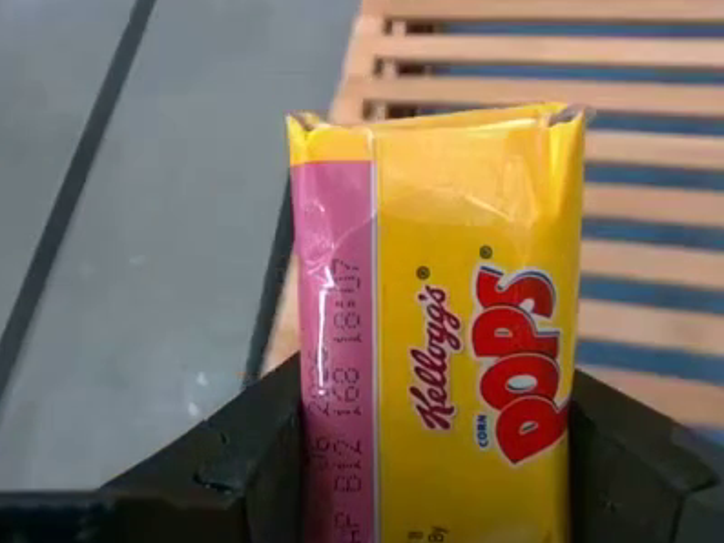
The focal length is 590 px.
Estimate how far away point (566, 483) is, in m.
0.082
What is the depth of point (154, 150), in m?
1.665
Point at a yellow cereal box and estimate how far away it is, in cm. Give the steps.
Position in the image: (438, 197)
Edges: (301, 346), (573, 346)
Span in pixels = 573 - 301 = 272 px
True span ~ 3.6 cm
Depth = focal length * true span / span in pixels = 590 * 3.6 / 272 = 7.8 cm
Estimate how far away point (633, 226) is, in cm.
25.2
